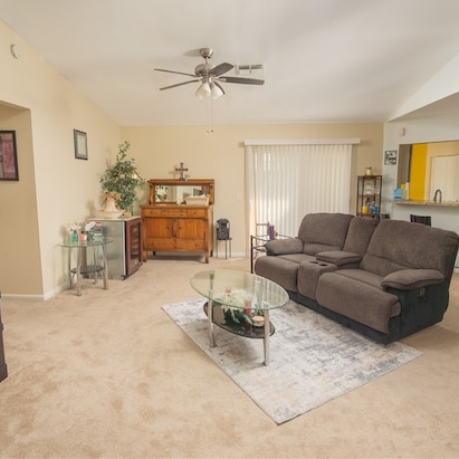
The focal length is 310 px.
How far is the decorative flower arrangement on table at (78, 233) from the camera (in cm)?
377.9
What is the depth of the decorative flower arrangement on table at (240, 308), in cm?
236.3
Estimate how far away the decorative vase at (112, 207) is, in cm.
433.2
